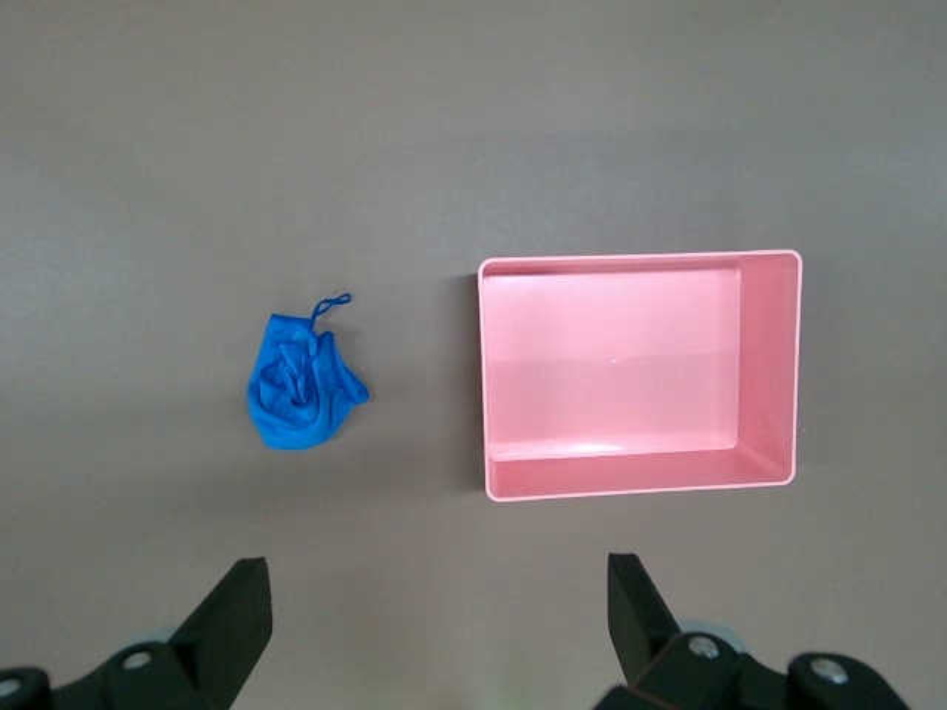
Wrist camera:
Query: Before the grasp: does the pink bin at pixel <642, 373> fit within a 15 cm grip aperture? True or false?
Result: False.
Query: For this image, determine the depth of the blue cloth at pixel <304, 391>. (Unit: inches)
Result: Roughly 24.3 in from the viewpoint.
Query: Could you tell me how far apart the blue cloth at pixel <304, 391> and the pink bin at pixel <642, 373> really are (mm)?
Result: 382 mm
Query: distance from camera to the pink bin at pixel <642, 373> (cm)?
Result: The depth is 66.3 cm.
